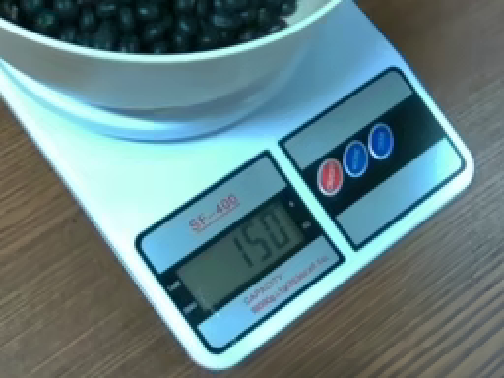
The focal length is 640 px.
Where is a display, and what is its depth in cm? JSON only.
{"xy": [266, 237], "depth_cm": 25.5}
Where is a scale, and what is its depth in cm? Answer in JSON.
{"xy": [249, 191], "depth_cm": 25.6}
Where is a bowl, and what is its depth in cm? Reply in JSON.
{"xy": [119, 81], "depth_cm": 18.2}
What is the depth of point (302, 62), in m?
0.270
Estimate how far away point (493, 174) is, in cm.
29.8
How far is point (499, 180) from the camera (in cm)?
29.7
